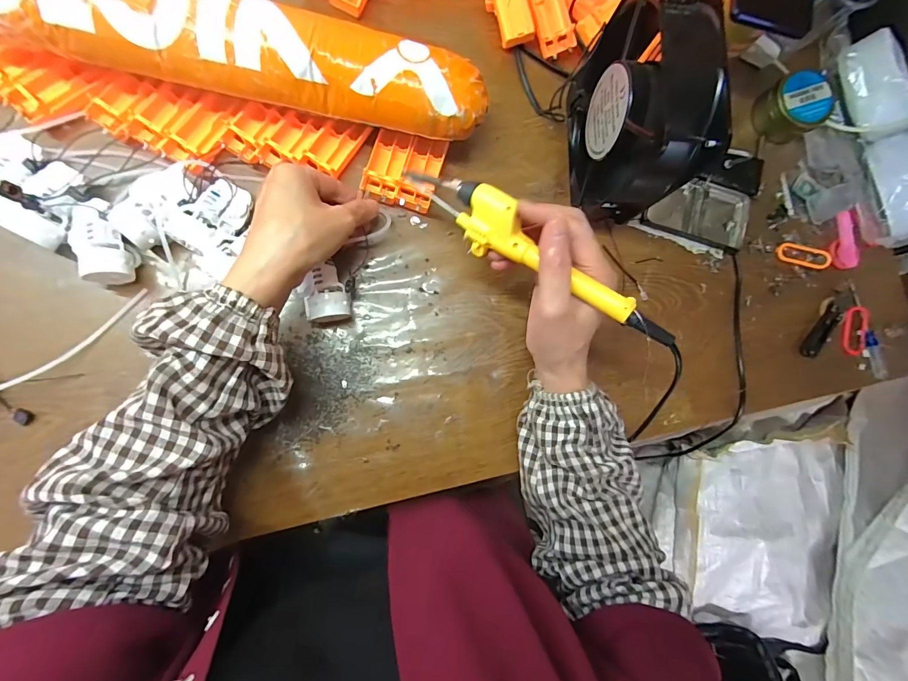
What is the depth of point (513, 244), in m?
0.28
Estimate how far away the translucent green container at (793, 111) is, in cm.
43.9
